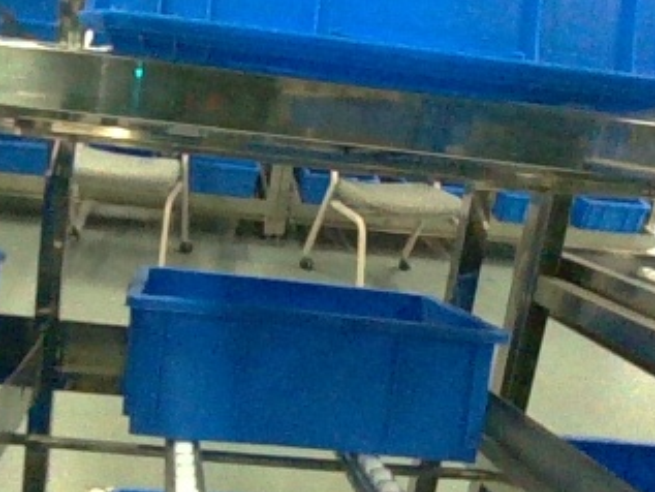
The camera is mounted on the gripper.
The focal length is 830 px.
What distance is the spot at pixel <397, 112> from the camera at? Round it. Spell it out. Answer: fifty-one centimetres
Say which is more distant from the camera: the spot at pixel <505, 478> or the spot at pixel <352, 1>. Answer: the spot at pixel <505, 478>
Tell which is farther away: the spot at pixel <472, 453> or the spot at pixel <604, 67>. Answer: the spot at pixel <472, 453>
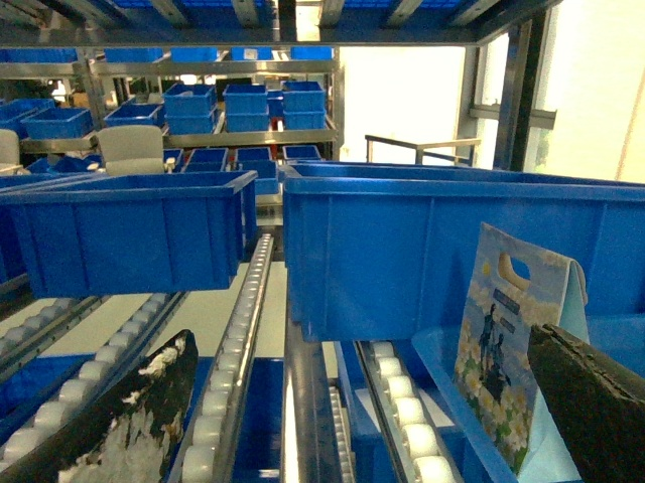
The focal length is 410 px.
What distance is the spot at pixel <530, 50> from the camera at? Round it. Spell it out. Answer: eighty-two centimetres
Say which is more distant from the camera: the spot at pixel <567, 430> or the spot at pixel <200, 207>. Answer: the spot at pixel <200, 207>
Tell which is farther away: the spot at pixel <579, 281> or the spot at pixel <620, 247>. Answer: the spot at pixel <620, 247>
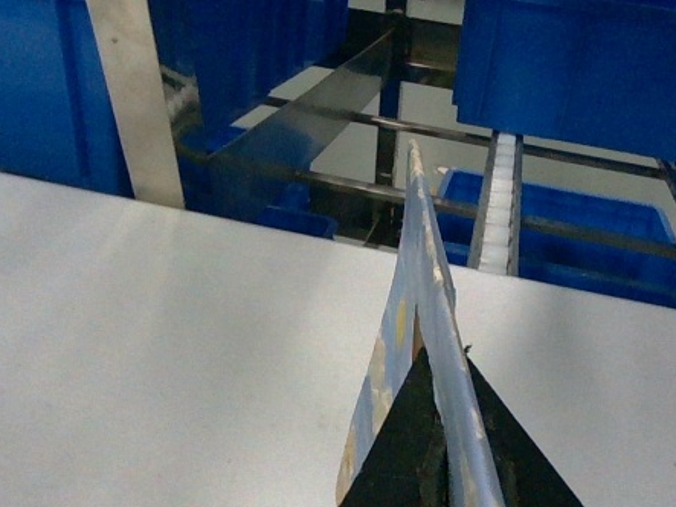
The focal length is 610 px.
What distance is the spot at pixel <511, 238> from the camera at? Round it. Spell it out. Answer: fifty-three centimetres
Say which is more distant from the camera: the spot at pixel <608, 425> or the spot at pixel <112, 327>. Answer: the spot at pixel <112, 327>
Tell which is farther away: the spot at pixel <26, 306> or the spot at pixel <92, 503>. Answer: the spot at pixel <26, 306>
